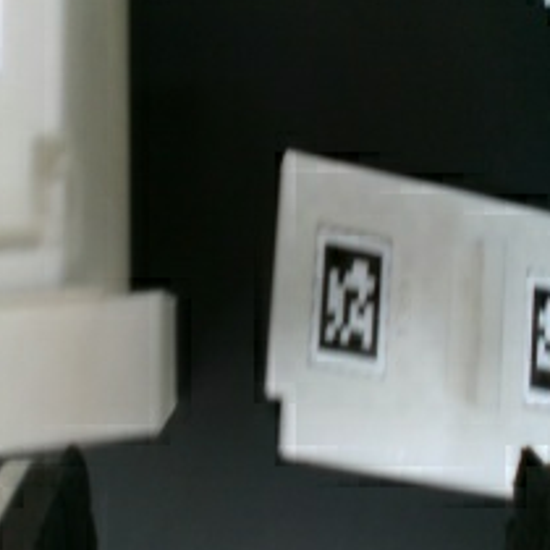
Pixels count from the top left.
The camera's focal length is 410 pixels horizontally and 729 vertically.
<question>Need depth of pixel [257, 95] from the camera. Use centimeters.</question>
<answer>15.0 cm.</answer>
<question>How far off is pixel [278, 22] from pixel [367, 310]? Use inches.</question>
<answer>Somewhere around 2.6 in.</answer>
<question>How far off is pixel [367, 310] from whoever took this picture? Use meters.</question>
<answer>The camera is 0.138 m from pixel [367, 310].</answer>
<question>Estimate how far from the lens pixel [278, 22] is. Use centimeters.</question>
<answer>Estimated at 15.1 cm.</answer>
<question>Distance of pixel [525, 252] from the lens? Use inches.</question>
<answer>It's 5.7 in away.</answer>
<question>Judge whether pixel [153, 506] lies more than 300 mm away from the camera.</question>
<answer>no</answer>
